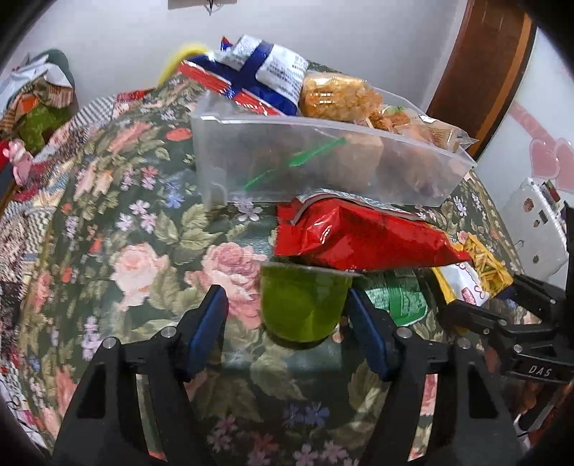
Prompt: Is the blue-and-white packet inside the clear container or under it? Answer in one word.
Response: Inside

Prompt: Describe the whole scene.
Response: A black gripper is reaching over a table covered with a dark floral cloth, with a small green cup between its fingers. Shiny red, green and yellow packets lie close by, and behind them is a clear plastic container holding more packets. Part of a second black gripper or robot arm is visible on the right.

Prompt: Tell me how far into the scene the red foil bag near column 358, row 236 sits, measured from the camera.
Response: I'd say 96 mm.

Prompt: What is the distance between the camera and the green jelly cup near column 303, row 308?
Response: The green jelly cup near column 303, row 308 sits about 96 mm away.

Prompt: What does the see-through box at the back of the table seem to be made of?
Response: Clear plastic

